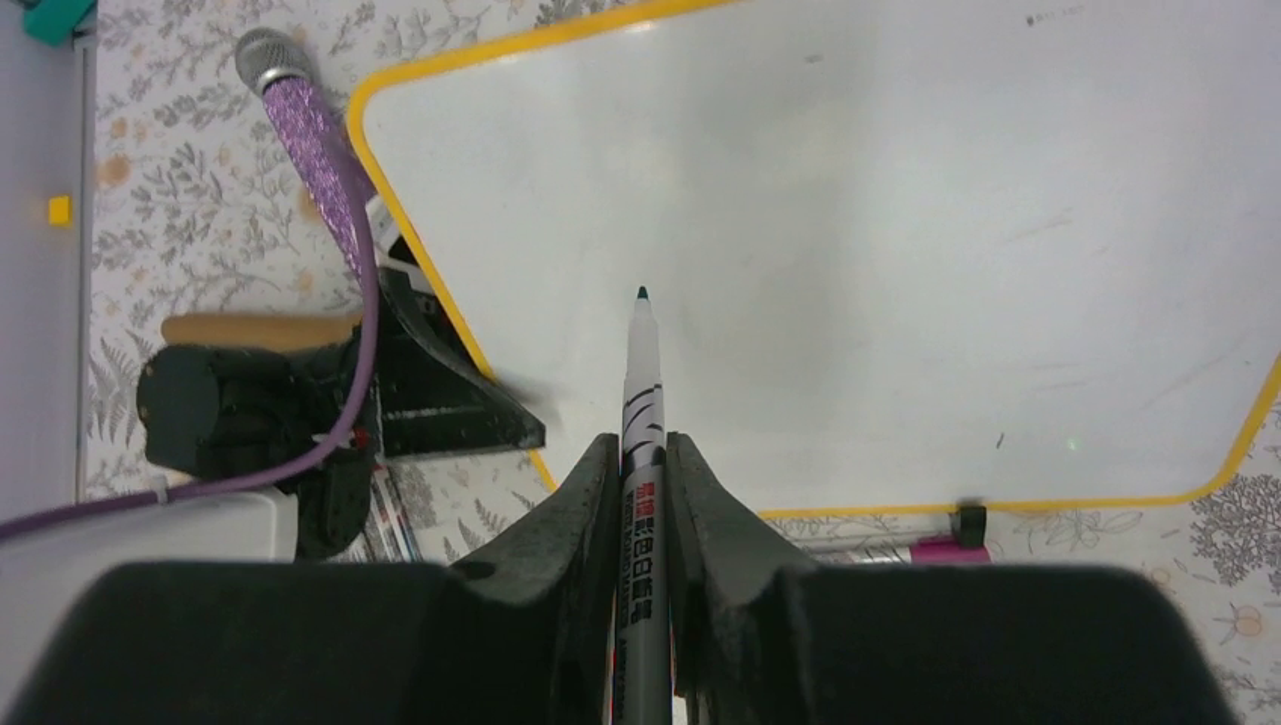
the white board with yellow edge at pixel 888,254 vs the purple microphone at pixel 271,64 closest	The white board with yellow edge
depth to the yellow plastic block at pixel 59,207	620mm
